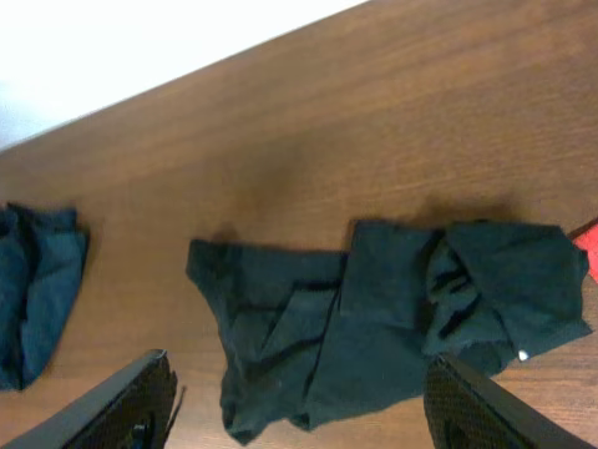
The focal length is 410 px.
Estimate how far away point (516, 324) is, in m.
0.272
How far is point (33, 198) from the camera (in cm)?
70.7
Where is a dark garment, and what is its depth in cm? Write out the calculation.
Position in the image: (339, 319)
Endpoints: (222, 341), (585, 263)
Size in pixels = √((585 - 222)² + (341 - 263)²) = 371 px
Physical size ≈ 33.0 cm
Distance from the camera = focal length · physical size / size in pixels = 410 · 33.0 / 371 = 36.5 cm
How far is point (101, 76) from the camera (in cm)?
60.0
